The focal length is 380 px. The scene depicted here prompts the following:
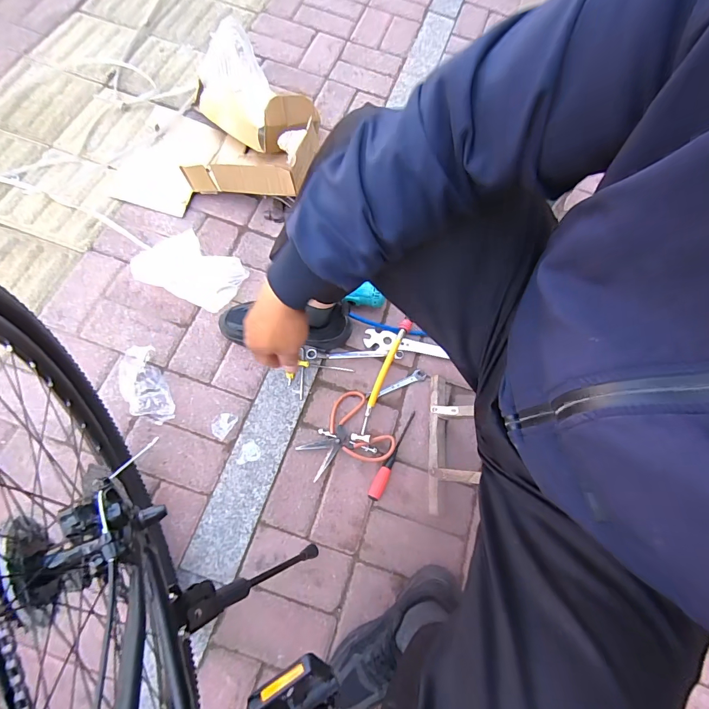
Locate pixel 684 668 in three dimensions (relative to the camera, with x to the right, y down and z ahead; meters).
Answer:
(0.267, 0.253, 0.305)

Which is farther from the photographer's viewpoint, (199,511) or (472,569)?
(199,511)

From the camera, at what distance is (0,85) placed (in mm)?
930

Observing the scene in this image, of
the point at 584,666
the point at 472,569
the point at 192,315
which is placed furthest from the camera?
the point at 192,315

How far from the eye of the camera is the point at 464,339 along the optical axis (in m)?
0.480

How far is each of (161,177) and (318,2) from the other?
0.834 m

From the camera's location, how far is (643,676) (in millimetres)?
301

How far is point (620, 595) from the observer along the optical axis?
32.8cm

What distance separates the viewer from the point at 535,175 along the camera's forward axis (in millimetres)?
281

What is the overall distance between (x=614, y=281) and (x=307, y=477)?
2.134ft

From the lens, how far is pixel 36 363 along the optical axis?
49.9cm

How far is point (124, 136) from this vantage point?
925mm

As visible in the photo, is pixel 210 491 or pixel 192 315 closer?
pixel 210 491

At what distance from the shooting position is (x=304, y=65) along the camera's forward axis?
44.45 inches

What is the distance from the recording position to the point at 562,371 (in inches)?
9.36

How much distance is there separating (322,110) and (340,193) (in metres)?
0.922

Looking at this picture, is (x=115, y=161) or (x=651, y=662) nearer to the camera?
(x=651, y=662)

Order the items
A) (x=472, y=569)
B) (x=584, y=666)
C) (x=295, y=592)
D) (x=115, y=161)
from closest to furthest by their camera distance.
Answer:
(x=584, y=666) < (x=472, y=569) < (x=295, y=592) < (x=115, y=161)

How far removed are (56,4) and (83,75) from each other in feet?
0.775

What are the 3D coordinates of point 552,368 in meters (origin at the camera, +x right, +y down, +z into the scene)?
(0.131, 0.009, 0.249)

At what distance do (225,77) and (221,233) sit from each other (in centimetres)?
35.9

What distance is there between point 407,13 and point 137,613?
5.510 ft

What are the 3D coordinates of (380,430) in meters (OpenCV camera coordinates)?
(0.055, 0.162, 0.806)
